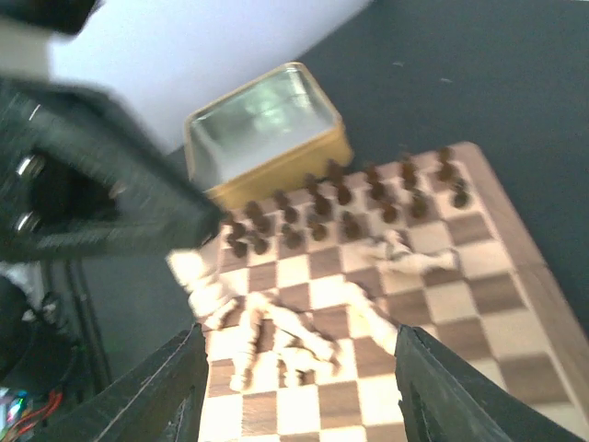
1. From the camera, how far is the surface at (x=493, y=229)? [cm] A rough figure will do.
It's about 28cm away.
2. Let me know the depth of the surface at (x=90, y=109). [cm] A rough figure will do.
Roughly 14cm from the viewpoint.
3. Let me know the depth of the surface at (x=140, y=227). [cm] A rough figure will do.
Around 13cm.
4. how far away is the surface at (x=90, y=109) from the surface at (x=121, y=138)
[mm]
roughly 21mm
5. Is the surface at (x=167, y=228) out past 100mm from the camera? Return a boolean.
True
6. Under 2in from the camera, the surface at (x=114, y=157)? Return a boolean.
False
